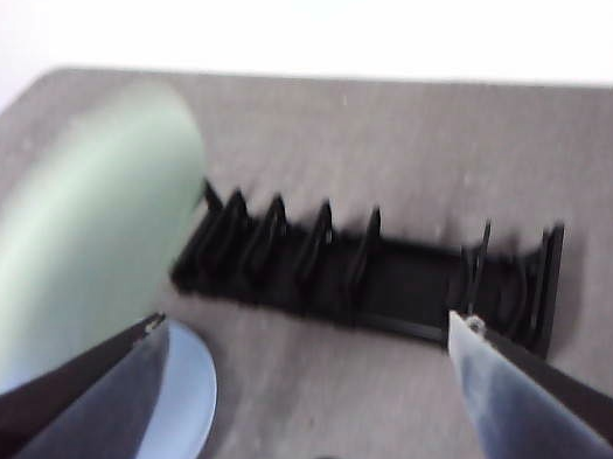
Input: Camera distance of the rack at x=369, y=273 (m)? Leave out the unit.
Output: 0.571
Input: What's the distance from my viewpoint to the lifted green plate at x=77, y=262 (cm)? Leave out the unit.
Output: 31.6
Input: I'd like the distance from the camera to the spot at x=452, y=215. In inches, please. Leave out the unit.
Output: 23.7
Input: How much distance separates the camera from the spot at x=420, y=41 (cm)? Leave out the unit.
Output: 71.7
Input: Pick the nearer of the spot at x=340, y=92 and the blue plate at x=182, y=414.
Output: blue plate at x=182, y=414
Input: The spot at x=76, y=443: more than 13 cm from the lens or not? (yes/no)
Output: No.
